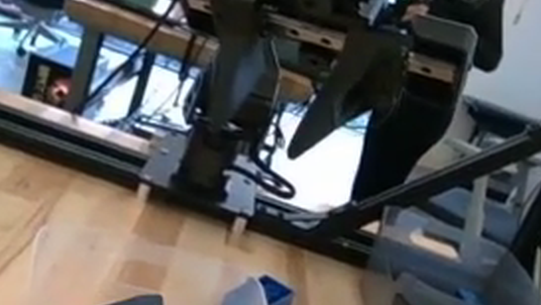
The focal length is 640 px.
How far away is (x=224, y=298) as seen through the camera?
0.51 m

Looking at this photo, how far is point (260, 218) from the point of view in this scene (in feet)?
2.29

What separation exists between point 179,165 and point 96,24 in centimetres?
137.0

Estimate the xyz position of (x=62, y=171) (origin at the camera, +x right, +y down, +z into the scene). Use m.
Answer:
(-0.219, 0.020, 0.662)

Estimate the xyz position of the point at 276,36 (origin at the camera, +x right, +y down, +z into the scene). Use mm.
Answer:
(3, -70, 401)

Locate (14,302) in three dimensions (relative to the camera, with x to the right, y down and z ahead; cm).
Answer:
(-17.5, 10.2, 41.9)

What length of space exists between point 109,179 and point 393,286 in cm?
31.8

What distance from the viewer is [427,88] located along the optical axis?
0.39m

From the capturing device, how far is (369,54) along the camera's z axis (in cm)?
35.6

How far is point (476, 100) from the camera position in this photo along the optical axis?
4.13 meters

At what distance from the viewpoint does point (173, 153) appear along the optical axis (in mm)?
754

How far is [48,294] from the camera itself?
442 millimetres

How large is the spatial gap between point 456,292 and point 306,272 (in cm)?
16.6

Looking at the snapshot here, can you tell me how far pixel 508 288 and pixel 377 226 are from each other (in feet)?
0.52

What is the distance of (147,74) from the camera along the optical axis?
2.85 metres

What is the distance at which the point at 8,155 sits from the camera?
0.65 m

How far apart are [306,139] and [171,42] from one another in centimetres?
159.7

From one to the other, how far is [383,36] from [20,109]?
539mm
